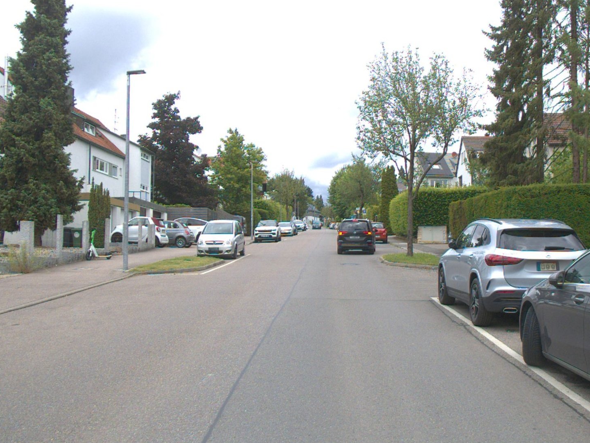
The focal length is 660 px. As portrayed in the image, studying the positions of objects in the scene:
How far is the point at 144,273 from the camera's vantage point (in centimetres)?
2052

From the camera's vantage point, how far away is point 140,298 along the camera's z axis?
1408 cm

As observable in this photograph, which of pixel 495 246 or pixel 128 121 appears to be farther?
pixel 128 121

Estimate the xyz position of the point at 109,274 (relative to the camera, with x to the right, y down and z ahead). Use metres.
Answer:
(-5.42, 1.49, 19.57)

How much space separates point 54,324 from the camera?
10.6 meters

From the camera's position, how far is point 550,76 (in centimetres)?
2493

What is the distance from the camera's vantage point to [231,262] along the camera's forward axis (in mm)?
25713

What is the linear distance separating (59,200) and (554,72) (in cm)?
1970

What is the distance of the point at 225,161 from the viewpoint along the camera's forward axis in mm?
69385

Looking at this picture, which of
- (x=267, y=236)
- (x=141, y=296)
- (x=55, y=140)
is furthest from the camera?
(x=267, y=236)

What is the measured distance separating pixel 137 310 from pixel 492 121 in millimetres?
20572

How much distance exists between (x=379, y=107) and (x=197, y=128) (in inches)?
1760

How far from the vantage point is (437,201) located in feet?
151

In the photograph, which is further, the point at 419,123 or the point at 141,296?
the point at 419,123

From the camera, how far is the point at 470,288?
34.8 ft

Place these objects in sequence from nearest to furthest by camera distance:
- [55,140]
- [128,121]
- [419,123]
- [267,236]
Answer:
[128,121] < [419,123] < [55,140] < [267,236]

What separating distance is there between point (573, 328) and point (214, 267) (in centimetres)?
1838

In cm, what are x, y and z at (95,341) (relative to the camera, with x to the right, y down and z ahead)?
(-265, 152, 891)

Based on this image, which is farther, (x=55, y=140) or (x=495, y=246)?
(x=55, y=140)

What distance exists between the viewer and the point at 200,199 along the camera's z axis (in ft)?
210

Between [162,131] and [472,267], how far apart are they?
190ft

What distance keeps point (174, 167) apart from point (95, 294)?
5016 centimetres

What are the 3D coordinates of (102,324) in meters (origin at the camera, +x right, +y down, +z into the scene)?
(-3.01, 1.53, 10.47)
